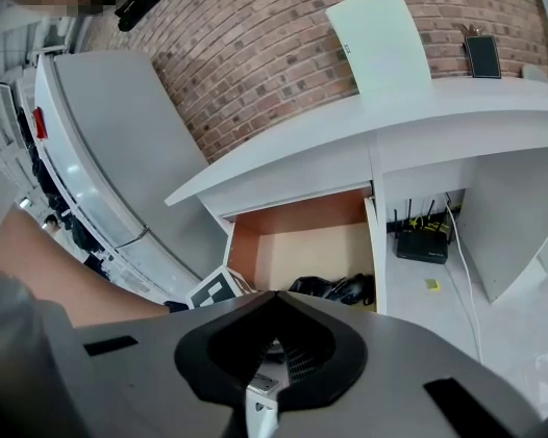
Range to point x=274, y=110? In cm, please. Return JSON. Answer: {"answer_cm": 62.8}
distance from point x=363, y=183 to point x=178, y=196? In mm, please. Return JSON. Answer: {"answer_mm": 296}
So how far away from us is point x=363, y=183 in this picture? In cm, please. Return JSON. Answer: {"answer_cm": 19.8}
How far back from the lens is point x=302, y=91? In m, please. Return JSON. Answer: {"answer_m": 0.541}
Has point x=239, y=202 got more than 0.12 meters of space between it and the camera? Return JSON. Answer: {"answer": true}
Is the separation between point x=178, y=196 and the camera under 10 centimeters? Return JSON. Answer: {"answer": false}
